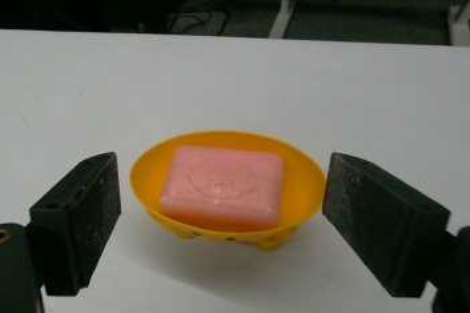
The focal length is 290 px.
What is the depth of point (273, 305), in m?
0.19
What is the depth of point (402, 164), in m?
0.23
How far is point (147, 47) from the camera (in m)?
0.38
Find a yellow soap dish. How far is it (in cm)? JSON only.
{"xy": [302, 176], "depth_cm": 18.9}
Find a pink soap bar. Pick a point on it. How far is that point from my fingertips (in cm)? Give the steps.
Where the fingertips would meet: pixel (220, 181), depth ≈ 11.2 cm
Pink soap bar: pixel (220, 196), depth ≈ 17.8 cm
Ahead = object depth - fingertip depth = 17.8 - 11.2 = 6.6 cm
Right of the fingertips ≈ 0.5 cm
Down from the fingertips ≈ 1.4 cm
Distance = √(ahead² + right² + down²) = √(6.6² + 0.5² + 1.4²) = 6.8 cm
